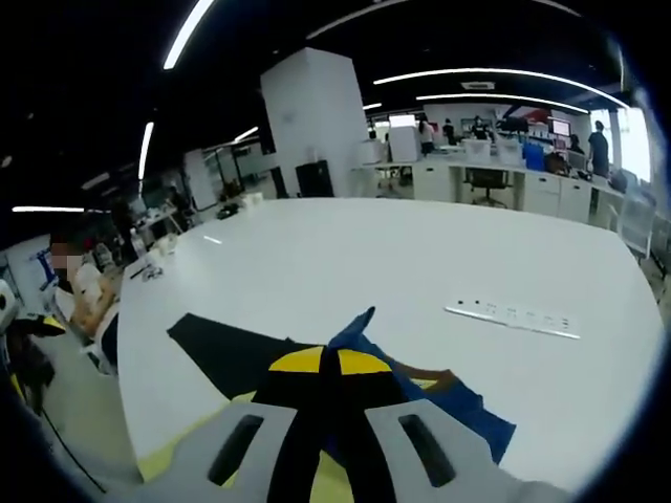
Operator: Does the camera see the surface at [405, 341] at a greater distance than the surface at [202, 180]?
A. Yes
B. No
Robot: B
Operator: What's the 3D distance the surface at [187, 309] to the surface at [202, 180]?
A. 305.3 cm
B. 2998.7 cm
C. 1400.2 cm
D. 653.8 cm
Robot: D
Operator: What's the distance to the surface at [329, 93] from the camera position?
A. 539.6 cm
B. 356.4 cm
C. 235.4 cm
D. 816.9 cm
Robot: C
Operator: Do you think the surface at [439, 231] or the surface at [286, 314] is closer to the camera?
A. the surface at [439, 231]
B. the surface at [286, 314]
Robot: B
